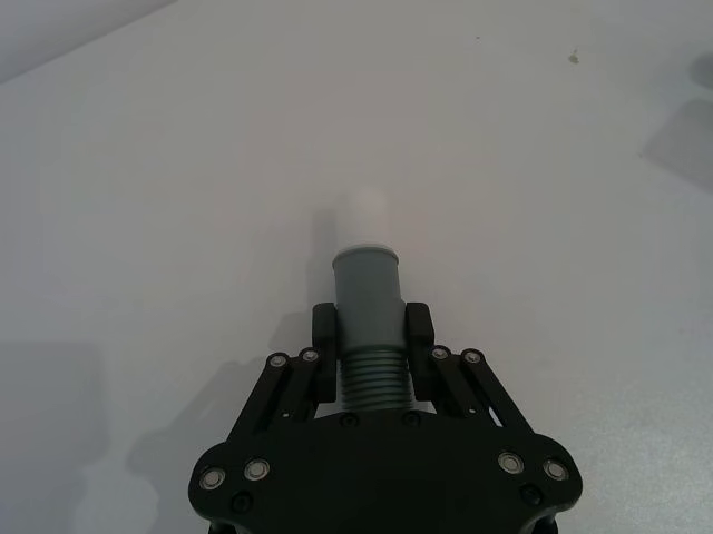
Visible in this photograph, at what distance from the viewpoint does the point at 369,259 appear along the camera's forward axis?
16.5cm

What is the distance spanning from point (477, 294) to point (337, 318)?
6.1 centimetres

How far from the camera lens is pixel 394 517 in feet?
0.290

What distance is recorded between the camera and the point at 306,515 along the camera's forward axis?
8.8cm

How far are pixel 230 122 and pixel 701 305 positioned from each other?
22.6 cm

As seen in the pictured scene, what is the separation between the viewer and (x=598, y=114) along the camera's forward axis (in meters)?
0.220

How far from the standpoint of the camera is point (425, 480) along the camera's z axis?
3.79 inches

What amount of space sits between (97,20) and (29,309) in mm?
164

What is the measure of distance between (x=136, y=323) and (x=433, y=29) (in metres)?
0.215

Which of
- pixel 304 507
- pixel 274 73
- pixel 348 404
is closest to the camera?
pixel 304 507

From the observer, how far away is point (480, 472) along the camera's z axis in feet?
0.321

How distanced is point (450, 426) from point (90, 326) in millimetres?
147

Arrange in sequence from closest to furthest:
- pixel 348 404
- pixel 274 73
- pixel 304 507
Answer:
pixel 304 507 < pixel 348 404 < pixel 274 73

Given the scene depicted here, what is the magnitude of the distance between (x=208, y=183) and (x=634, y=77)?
0.226m

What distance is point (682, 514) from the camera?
0.149 metres

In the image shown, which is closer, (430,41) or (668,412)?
(668,412)

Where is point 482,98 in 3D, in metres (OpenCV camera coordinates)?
(0.065, -0.087, 0.223)

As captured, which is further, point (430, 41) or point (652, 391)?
point (430, 41)

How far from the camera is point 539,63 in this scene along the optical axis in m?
0.233

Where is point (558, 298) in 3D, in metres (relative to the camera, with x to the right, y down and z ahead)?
(0.084, 0.012, 0.179)

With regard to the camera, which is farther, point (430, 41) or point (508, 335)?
point (430, 41)

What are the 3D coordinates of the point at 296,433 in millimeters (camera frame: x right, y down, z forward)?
(-14, 40, 107)

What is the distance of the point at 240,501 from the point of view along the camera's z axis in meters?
0.094
